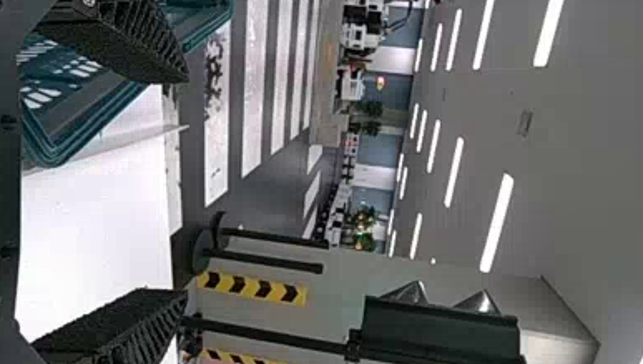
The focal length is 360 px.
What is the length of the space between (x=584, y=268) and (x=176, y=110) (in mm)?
2883

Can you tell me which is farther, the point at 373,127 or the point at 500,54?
the point at 373,127

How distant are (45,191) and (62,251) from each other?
0.077m

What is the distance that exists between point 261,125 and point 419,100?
9.404 meters

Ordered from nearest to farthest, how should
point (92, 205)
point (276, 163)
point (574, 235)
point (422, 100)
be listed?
point (92, 205) < point (574, 235) < point (276, 163) < point (422, 100)

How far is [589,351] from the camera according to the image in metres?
2.260

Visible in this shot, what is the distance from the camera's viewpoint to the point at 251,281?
2541 mm

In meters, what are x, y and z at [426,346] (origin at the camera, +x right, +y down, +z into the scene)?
(0.485, 0.763, 1.651)

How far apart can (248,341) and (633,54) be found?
3.272 metres

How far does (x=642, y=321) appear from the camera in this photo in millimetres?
1963

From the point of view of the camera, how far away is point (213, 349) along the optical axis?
2.702 m

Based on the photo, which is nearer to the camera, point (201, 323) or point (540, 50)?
point (201, 323)

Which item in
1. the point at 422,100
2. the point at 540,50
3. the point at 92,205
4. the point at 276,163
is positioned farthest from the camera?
the point at 422,100

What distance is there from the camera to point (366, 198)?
15308 millimetres

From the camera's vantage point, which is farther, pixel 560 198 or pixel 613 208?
pixel 560 198

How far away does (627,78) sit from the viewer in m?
2.338

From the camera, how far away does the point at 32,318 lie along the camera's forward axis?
15.07 inches

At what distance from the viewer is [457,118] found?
662.4 cm

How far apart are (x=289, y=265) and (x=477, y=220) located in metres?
3.338

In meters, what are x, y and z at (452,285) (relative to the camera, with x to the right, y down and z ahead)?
(1.020, 0.802, 2.781)

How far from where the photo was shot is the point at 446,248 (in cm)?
620.1

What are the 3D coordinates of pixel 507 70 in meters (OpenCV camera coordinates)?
(2.322, -1.393, 4.479)

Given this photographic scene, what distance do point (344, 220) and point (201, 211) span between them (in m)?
8.995
